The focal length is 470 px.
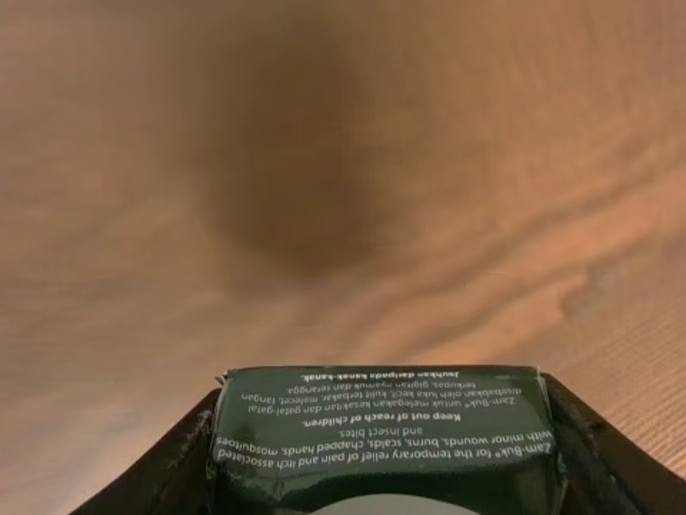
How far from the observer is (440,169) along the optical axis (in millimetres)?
196

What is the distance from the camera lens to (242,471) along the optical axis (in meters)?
0.066

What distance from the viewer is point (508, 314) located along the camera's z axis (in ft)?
0.659

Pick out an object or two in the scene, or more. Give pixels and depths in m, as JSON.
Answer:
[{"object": "dark green box", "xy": [382, 419], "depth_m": 0.069}]

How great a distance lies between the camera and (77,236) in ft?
0.553

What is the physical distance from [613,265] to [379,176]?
0.122m

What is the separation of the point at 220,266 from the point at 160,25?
9.3cm

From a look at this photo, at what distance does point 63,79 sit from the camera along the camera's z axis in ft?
0.555

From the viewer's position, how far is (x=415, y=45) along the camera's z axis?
0.196 m

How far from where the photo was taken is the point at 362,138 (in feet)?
0.624

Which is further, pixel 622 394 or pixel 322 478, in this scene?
pixel 622 394

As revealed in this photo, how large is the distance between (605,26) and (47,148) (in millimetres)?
247

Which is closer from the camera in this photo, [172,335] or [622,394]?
[172,335]

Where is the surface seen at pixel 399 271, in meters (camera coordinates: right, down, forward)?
(0.024, 0.006, 0.191)

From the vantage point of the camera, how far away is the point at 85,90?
0.170 meters

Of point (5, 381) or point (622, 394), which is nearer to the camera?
point (5, 381)

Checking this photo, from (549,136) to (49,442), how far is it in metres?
0.234

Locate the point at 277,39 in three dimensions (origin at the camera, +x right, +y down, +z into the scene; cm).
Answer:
(-2.5, -8.6, 18.5)
